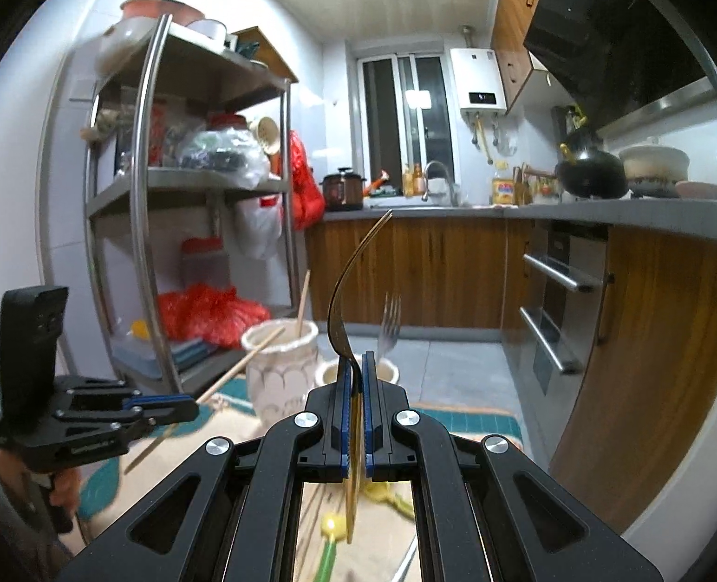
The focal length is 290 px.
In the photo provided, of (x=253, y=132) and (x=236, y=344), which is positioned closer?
(x=236, y=344)

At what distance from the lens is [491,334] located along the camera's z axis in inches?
61.39

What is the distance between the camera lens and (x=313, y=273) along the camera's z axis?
1.803 meters

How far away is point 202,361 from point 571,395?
2.946 ft

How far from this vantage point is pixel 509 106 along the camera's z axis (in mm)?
1454

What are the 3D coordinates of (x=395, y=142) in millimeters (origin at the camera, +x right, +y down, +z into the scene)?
(297, -1193, 2068)

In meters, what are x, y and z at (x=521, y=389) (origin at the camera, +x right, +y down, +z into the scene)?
(0.679, 0.410, 1.002)

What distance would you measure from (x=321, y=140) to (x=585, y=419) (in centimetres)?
219.2

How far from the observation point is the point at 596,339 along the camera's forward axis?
44.1 centimetres

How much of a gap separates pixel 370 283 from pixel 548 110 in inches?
67.86

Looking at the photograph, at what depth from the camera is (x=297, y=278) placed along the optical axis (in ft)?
3.138

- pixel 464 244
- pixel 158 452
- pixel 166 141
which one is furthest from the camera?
pixel 464 244

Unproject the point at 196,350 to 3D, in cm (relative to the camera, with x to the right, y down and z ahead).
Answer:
(-37.2, 13.6, 57.0)

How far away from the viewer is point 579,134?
103.2 cm

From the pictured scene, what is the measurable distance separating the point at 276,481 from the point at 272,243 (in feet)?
4.025

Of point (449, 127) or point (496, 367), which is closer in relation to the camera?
point (496, 367)

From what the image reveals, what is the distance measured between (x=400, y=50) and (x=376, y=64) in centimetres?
25.2

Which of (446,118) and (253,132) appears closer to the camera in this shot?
(253,132)

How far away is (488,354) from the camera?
144.7cm

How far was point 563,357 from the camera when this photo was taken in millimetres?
607

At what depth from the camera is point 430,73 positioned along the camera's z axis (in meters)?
1.809

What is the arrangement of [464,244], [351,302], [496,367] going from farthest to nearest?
1. [351,302]
2. [464,244]
3. [496,367]

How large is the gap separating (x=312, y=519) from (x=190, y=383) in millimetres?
455
